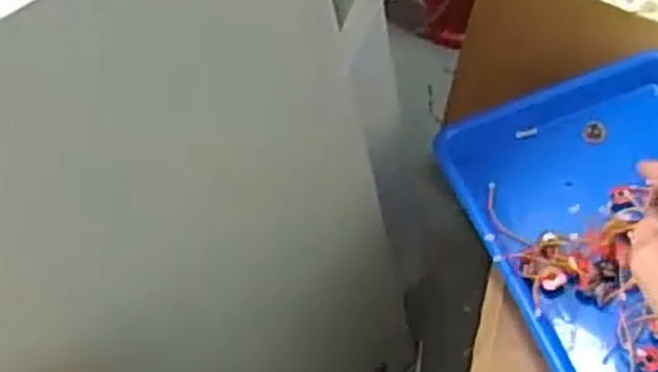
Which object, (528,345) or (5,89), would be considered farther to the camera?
(5,89)

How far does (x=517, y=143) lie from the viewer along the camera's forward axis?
32.19 inches

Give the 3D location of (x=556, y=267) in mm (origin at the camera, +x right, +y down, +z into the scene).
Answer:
(184, 66, 720)

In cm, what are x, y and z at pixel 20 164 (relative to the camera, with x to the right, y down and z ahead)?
(-27.6, -1.9, 85.7)

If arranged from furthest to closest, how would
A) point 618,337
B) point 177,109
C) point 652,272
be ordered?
point 177,109 > point 618,337 > point 652,272

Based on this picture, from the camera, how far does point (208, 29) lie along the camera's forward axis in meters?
0.882

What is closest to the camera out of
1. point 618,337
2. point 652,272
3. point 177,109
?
point 652,272

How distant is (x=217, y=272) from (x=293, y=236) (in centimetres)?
8.1

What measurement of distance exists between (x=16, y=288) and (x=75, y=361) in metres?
0.085

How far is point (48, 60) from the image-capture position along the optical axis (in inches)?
33.53

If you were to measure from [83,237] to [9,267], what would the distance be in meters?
0.068

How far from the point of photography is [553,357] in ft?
2.190

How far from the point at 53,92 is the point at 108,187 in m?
0.100

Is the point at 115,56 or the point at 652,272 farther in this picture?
the point at 115,56

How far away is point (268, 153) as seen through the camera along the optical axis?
900 mm

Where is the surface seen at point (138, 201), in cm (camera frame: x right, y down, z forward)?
(-18.0, 1.4, 89.1)

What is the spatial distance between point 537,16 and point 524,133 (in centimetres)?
18.2

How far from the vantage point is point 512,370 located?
0.698 metres

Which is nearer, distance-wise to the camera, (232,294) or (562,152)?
(562,152)

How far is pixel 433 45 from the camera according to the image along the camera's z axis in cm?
134.0

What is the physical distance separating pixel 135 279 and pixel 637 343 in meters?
0.474

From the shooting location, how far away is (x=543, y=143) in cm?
81.3

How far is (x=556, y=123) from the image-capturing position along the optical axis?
2.675 feet
